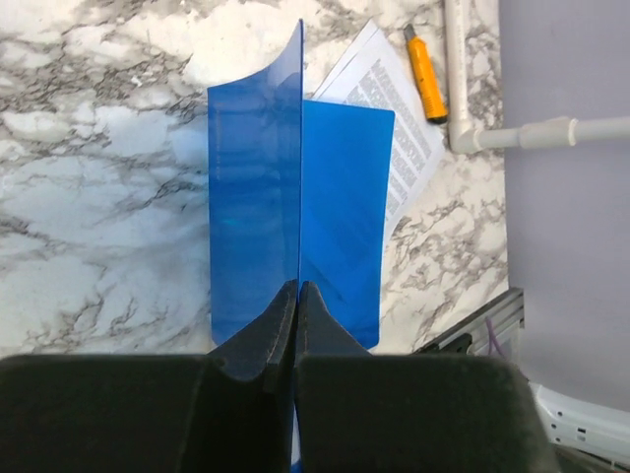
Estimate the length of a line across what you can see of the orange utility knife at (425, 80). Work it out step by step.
Actual span ~ 14.4 cm
Edges: (409, 24), (439, 124)
Apparent span = sqrt((439 - 409)**2 + (124 - 24)**2) = 104 px
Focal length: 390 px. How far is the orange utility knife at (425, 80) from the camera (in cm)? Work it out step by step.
Distance = focal length * actual span / apparent span = 390 * 14.4 / 104 = 54.0 cm
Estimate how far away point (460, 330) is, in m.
0.681
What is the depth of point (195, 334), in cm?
37.4
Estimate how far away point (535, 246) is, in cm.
76.9
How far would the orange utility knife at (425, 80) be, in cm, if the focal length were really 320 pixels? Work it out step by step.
Distance = focal length * actual span / apparent span = 320 * 14.4 / 104 = 44.3 cm
